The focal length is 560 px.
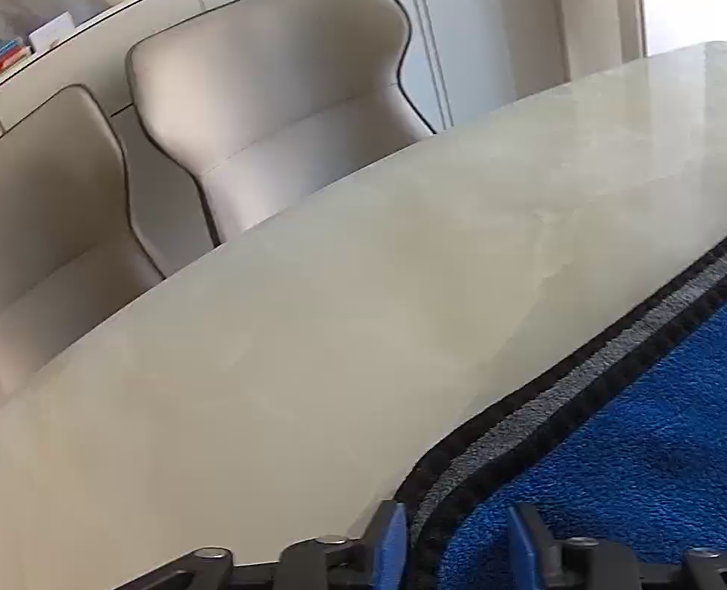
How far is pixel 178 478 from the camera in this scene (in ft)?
0.727

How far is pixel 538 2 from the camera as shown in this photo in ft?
3.854

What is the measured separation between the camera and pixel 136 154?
0.831 meters

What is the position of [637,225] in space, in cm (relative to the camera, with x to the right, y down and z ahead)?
(13.4, -3.9, 25.9)

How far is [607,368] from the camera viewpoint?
0.605 feet

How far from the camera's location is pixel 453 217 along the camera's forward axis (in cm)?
30.7

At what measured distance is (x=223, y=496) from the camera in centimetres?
20.7

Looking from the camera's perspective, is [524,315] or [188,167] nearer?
[524,315]

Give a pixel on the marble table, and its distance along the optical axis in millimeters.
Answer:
(305, 331), 268 millimeters

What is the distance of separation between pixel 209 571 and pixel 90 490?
18.7cm

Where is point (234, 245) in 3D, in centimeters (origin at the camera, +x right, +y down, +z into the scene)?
(-8.4, -3.4, 36.2)

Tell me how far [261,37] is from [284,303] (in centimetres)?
68.6

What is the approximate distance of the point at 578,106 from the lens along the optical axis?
0.387 metres

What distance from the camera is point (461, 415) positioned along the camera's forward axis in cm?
20.2

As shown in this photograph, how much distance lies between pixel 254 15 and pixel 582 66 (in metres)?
0.841

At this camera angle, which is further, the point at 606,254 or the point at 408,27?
the point at 408,27

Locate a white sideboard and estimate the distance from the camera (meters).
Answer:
[88, 33], 0.824 meters

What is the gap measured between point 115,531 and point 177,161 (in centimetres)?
68.3

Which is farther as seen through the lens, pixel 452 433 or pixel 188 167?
pixel 188 167
